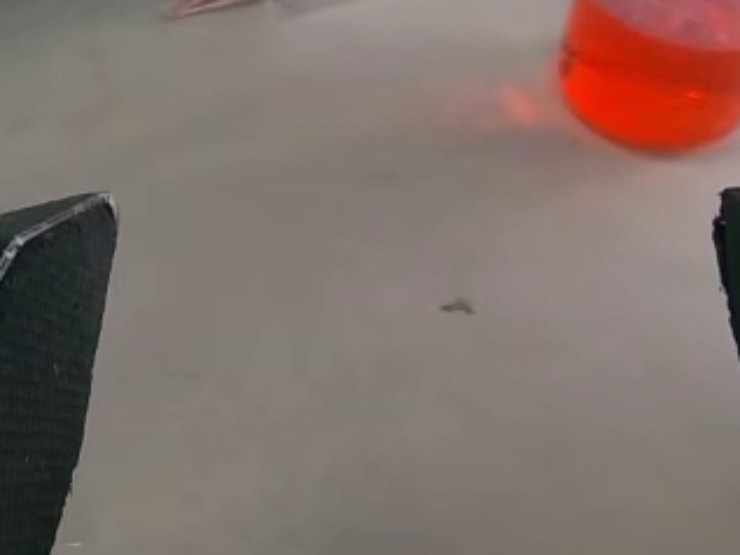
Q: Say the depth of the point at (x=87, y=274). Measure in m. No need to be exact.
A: 0.09
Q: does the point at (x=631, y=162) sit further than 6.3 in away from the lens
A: yes
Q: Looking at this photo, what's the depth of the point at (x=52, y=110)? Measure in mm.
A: 283
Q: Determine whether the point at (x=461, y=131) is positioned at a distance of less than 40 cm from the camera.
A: yes
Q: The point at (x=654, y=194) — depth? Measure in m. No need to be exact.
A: 0.27
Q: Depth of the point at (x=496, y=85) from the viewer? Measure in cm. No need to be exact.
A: 30
